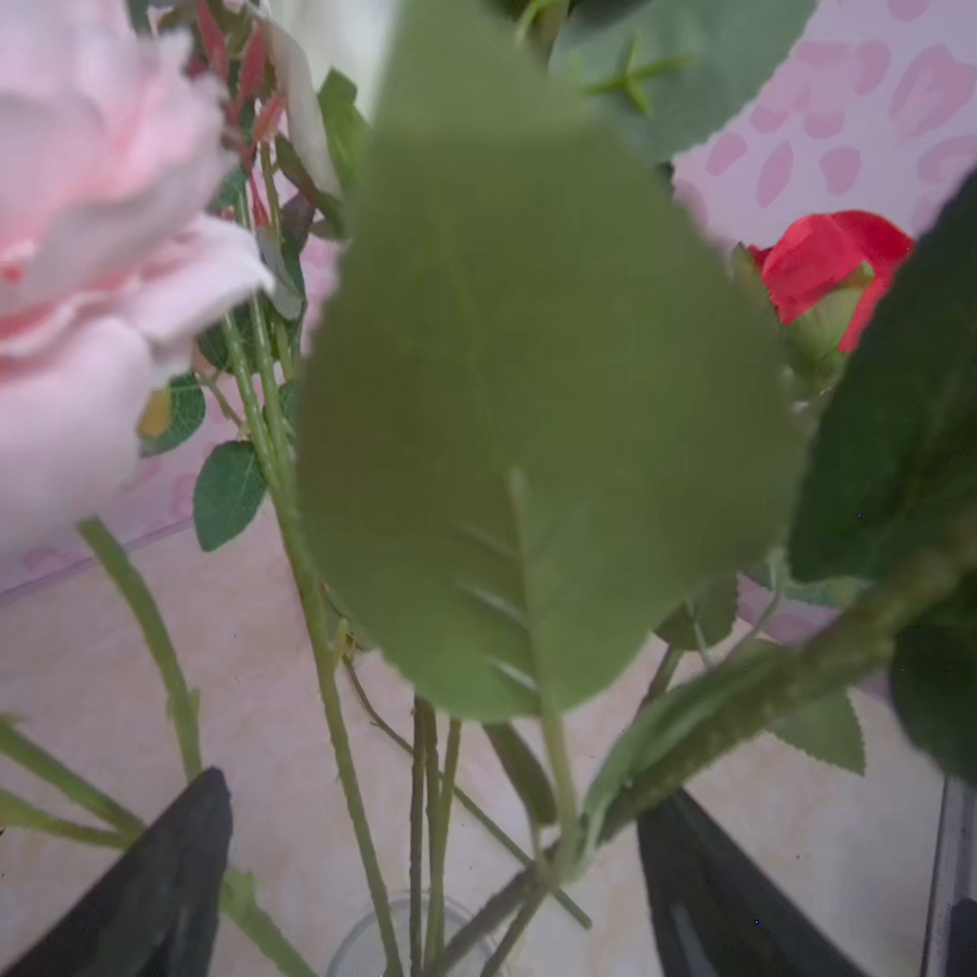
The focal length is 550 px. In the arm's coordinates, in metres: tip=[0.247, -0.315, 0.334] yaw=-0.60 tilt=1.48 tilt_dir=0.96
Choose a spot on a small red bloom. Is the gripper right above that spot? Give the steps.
Small red bloom: pixel (826, 246)
Going straight down, the gripper lands at: (424, 804)
Error right in the picture ≈ 0.130 m
Error up in the picture ≈ 0.142 m
Picture right, in the arm's axes = (cos(yaw), sin(yaw)) = (cos(-0.60), sin(-0.60)) = (0.825, -0.565)
Picture up, in the arm's axes = (-sin(yaw), cos(yaw)) = (0.565, 0.825)
Move = error right × picture right + error up × picture up = 0.130 × (0.825, -0.565) + 0.142 × (0.565, 0.825) = (0.187, 0.044) m
Goal = tip + move = (0.247, -0.315) + (0.187, 0.044) = (0.434, -0.271) m
Length of the move = √(0.187² + 0.044²) = 0.192 m
Lined up (within 0.02 m)? 0.192 ≥ 0.02, so no
